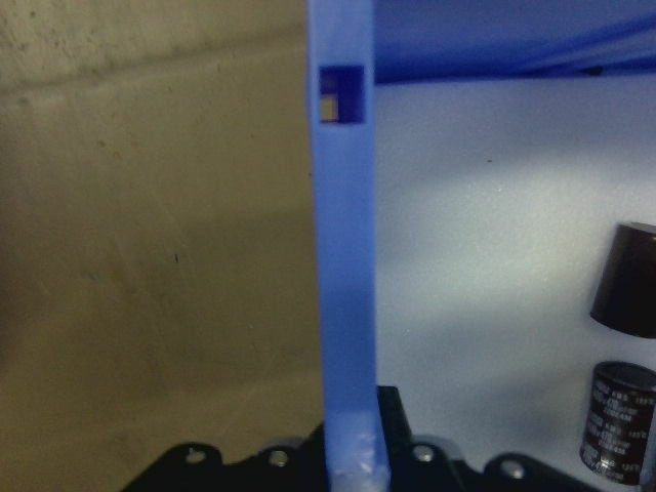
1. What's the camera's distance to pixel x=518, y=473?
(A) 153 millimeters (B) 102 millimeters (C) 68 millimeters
B
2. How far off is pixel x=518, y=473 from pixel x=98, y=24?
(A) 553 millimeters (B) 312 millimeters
B
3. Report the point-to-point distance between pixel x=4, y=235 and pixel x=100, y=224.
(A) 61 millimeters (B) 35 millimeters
A
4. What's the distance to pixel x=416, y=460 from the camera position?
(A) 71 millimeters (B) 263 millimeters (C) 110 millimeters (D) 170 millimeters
C
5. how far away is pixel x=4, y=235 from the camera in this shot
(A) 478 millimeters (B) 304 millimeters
B
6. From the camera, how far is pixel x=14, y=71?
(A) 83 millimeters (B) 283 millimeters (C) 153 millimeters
B
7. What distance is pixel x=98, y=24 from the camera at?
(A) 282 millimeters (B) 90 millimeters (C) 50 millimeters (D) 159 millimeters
A
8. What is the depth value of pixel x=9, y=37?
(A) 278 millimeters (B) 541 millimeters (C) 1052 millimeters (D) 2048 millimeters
A
